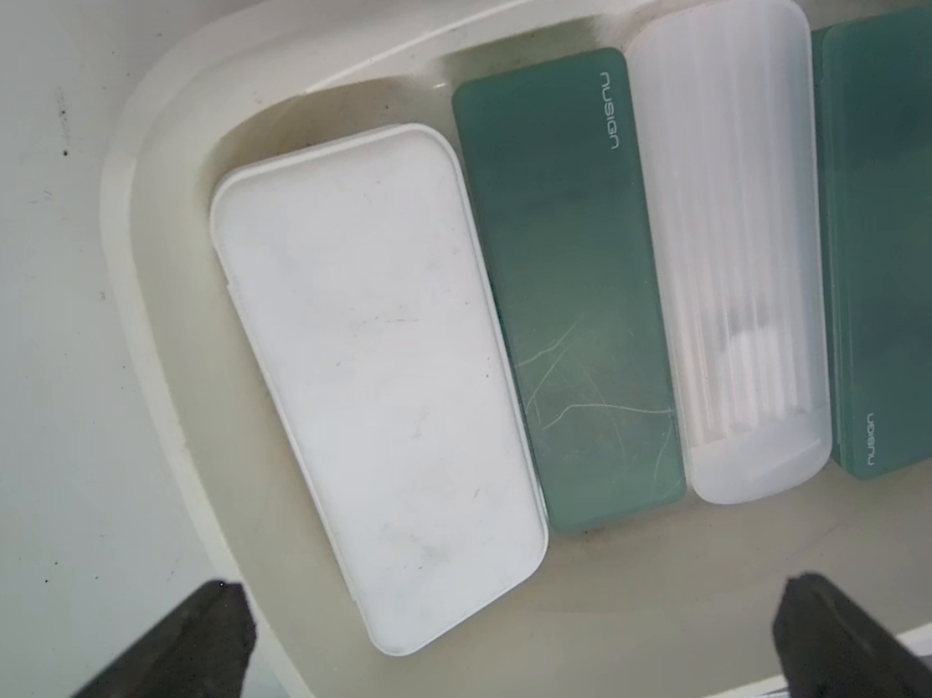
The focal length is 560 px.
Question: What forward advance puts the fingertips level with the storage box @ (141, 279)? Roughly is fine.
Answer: 9 centimeters

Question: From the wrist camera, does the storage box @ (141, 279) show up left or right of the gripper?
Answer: left

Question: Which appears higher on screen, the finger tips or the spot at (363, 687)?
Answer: the finger tips

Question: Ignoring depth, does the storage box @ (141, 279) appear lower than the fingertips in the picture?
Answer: no

